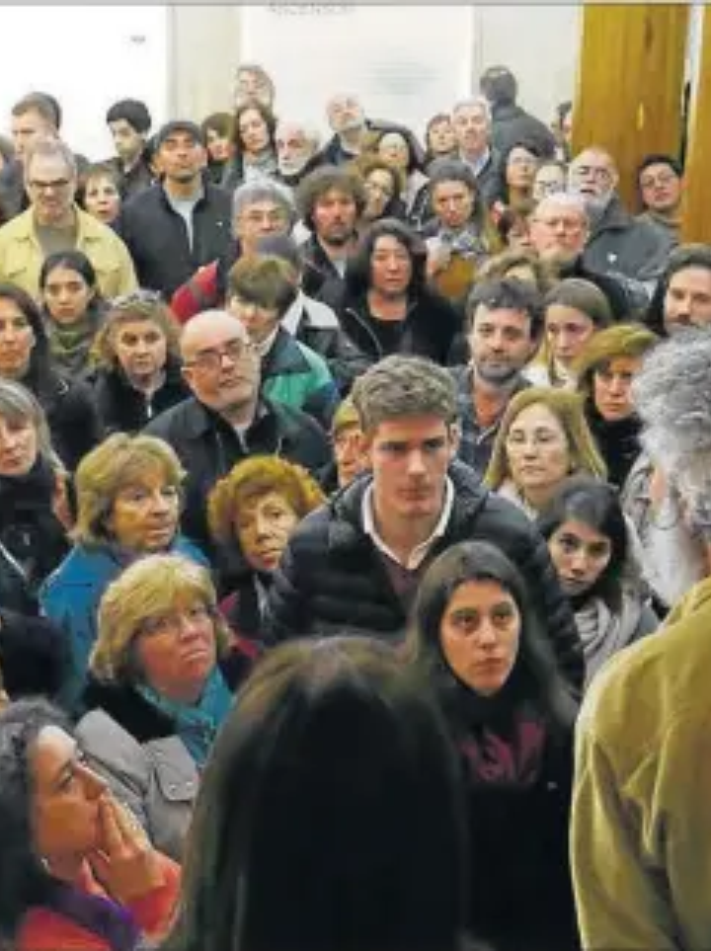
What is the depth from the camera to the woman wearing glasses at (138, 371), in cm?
261.1
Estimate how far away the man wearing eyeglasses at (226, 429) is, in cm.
235.7
